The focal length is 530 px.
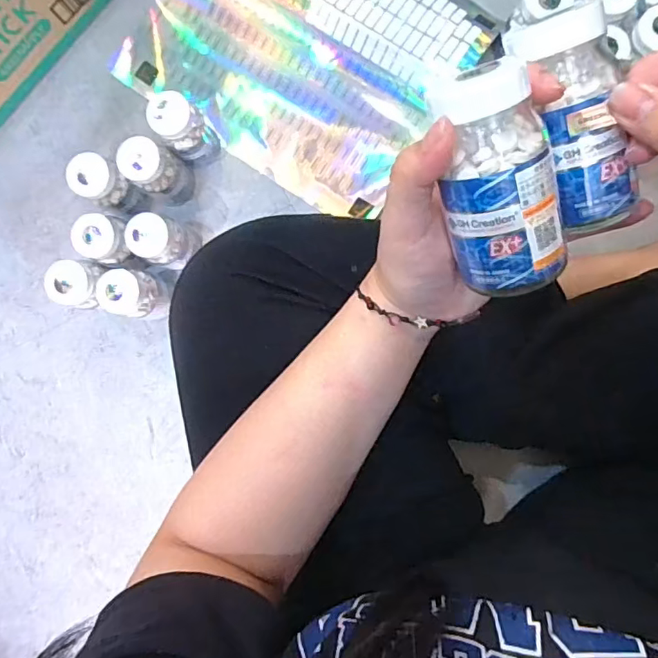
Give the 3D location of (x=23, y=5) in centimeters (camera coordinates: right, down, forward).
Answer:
(-30.3, -32.1, 50.4)

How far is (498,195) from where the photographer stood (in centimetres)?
22.2

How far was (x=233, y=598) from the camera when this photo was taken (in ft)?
0.895

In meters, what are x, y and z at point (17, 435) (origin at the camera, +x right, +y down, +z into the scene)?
(-0.356, 0.121, 0.596)

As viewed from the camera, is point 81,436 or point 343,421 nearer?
point 343,421

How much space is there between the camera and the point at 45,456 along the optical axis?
0.597 m

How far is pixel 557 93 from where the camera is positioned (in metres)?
0.219

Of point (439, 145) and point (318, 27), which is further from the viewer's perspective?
point (318, 27)

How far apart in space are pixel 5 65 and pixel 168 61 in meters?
0.168

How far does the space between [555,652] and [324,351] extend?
0.179 metres

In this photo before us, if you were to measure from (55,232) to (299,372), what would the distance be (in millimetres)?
427

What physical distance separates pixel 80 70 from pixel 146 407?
1.286 feet

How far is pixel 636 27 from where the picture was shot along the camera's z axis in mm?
473

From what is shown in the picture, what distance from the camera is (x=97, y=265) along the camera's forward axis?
0.518m

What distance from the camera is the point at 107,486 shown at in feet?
1.937

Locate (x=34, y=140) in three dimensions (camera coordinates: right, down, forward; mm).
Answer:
(-340, -217, 591)

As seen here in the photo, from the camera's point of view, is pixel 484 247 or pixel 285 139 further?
pixel 285 139

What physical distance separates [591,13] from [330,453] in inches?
9.92

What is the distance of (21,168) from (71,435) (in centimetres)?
31.2

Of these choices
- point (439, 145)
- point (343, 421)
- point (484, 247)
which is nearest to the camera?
point (439, 145)

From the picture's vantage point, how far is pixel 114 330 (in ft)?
1.925

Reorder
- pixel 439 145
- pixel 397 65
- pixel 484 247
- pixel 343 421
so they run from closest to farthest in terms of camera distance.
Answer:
1. pixel 439 145
2. pixel 484 247
3. pixel 343 421
4. pixel 397 65

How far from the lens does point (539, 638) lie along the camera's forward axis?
0.237 meters
